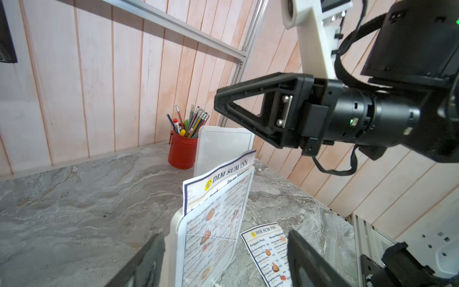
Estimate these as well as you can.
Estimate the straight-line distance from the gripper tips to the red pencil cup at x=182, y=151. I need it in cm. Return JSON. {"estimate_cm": 43.4}
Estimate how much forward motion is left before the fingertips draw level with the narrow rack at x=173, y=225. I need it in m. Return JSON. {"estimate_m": 0.043}
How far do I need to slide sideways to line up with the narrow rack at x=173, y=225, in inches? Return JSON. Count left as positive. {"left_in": 1.9}
